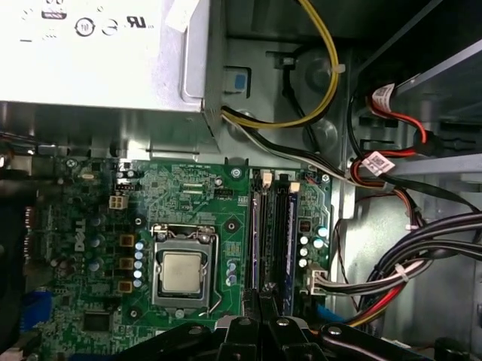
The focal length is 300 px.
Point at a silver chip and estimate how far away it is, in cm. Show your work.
Pixel: (179, 276)
Edge pixels: (180, 292), (181, 253)
Span in the image = sqrt((181 - 180)^2 + (292 - 253)^2) = 39 px
True span ≈ 3.2 cm
Distance = focal length * true span / span in the image = 300 * 3.2 / 39 = 24.6 cm
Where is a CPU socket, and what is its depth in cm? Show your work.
Pixel: (184, 262)
Edge pixels: (185, 225), (185, 309)
Span in the image = 309 - 225 = 84 px
True span ≈ 6.7 cm
Distance = focal length * true span / span in the image = 300 * 6.7 / 84 = 23.9 cm
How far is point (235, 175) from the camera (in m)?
0.24
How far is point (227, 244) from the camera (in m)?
0.24
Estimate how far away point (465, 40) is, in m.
0.13
